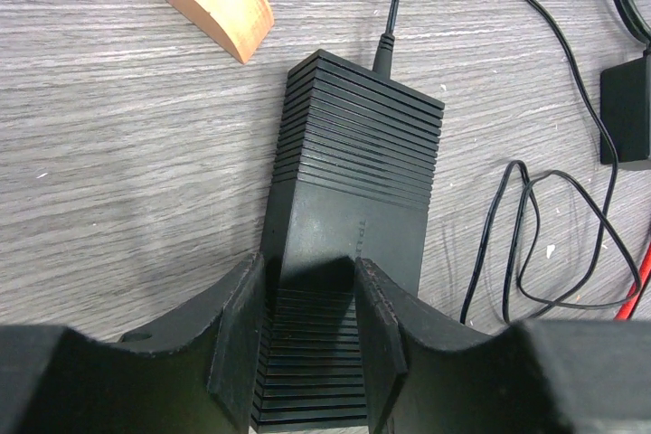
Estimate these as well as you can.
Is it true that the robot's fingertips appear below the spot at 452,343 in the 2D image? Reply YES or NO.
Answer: NO
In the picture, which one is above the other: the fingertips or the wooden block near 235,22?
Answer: the wooden block near 235,22
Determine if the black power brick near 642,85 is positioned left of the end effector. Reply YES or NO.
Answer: NO
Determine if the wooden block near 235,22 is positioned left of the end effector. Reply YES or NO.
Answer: YES
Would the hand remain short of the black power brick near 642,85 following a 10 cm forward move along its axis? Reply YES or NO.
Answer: YES
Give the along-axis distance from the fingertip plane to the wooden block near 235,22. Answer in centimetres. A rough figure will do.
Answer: 7
